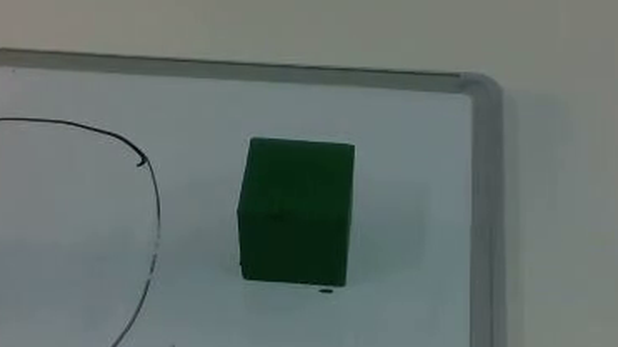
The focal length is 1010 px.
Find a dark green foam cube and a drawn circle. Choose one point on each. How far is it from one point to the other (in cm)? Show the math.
Dark green foam cube: pixel (294, 211), depth ≈ 45.3 cm
Drawn circle: pixel (119, 142), depth ≈ 55.9 cm
Gap across the image ≈ 10.9 cm
Depth gap = 55.9 − 45.3 = 10.6 cm
Distance = √(gap across the image² + depth gap²) = √(10.9² + 10.6²) = 15.2 cm
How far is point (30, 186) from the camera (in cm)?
53.7
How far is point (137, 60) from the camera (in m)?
0.608
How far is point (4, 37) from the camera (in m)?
0.626
